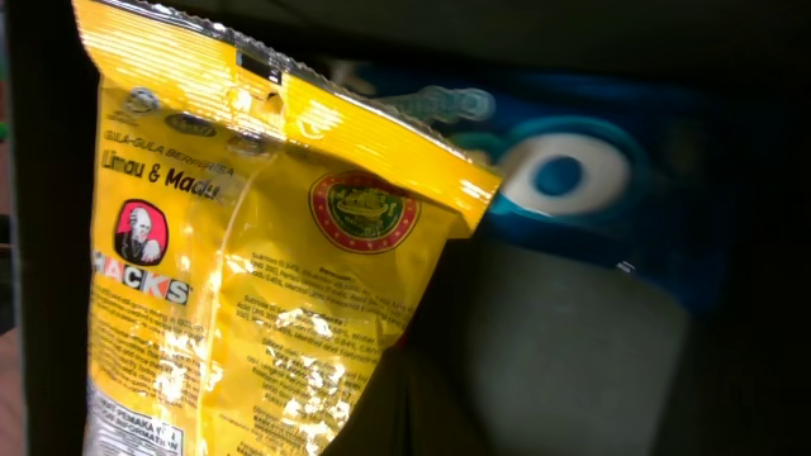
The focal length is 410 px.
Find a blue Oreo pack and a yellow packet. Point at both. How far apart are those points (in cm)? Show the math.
Blue Oreo pack: at (606, 151), depth ≈ 10.7 cm
Yellow packet: at (285, 202), depth ≈ 10.1 cm
Gap across the image ≈ 8.3 cm
Depth gap = 10.7 − 10.1 = 0.6 cm
Distance = √(gap across the image² + depth gap²) = √(8.3² + 0.6²) = 8.3 cm
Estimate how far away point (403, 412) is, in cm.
6.7
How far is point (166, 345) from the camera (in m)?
0.104
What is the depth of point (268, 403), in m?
0.097
